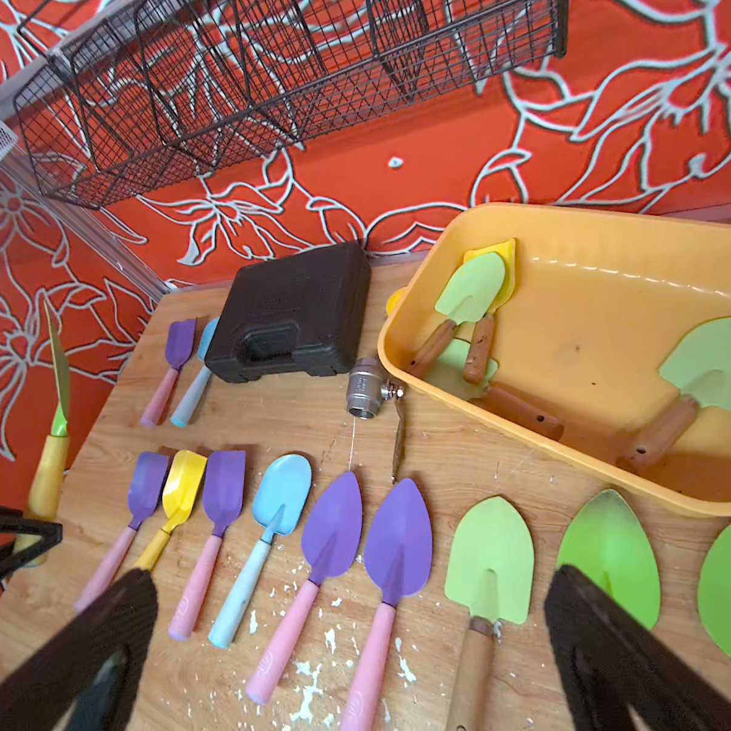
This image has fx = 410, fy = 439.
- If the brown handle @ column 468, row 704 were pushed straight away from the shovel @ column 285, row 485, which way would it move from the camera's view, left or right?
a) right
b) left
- a
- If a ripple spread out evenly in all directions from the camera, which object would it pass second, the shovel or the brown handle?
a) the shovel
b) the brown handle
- a
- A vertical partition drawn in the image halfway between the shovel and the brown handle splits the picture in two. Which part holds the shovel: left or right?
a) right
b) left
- b
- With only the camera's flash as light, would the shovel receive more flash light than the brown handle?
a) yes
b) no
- b
